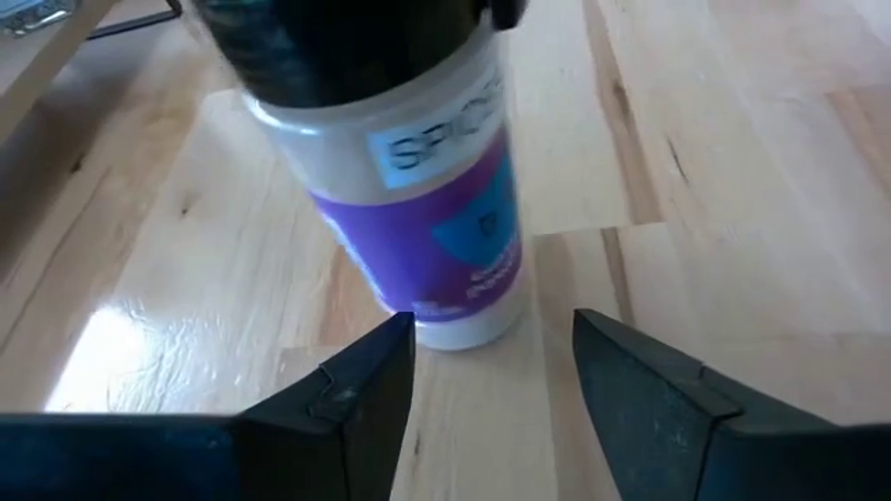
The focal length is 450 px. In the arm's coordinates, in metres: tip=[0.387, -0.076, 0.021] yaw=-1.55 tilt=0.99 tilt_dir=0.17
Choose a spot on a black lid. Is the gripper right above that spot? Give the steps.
Black lid: at (320, 53)
Spot straight below the gripper: (504, 375)
Offset right in the image ≈ -0.013 m
Offset up in the image ≈ 0.011 m
Image right, in the arm's axes = (cos(yaw), sin(yaw)) = (cos(-1.55), sin(-1.55)) = (0.021, -1.000)
Image up, in the arm's axes = (-sin(yaw), cos(yaw)) = (1.000, 0.021)
Move = offset right * image right + offset up * image up = -0.013 * (0.021, -1.000) + 0.011 * (1.000, 0.021) = (0.011, 0.013) m
Goal = tip + move = (0.387, -0.076) + (0.011, 0.013) = (0.398, -0.063) m
Distance to move = sqrt(0.011^2 + 0.013^2) = 0.017 m
Lined up (within 0.02 m)? 0.017 < 0.02, so yes
